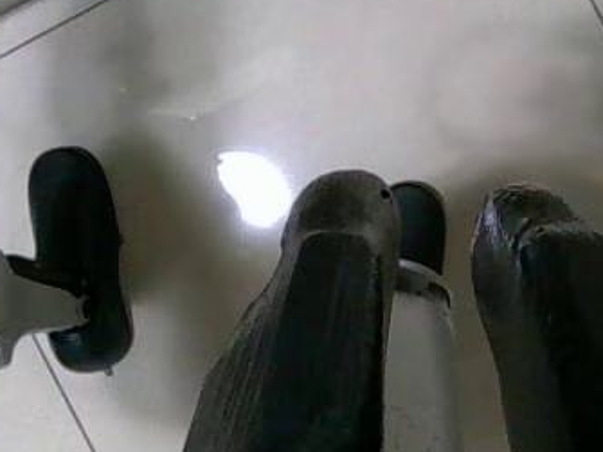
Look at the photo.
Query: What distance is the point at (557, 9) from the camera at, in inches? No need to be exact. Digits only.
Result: 24
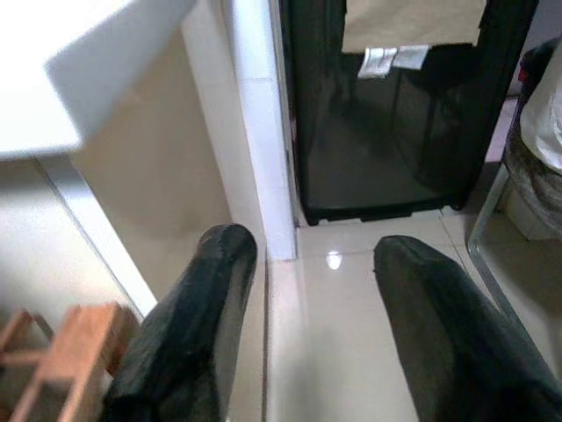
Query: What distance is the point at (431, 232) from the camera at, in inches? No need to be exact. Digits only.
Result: 44
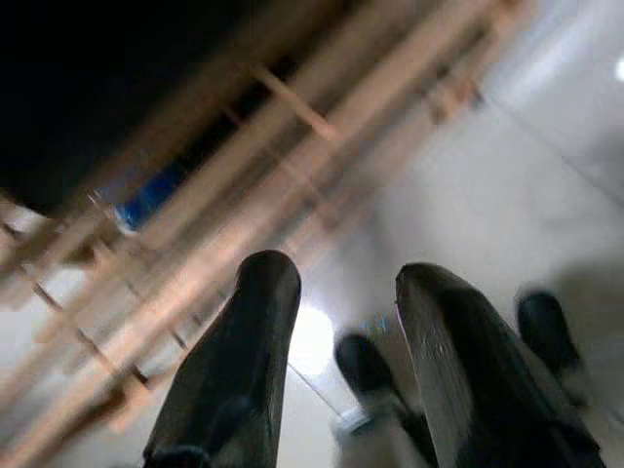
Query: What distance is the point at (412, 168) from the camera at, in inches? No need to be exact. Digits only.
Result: 27
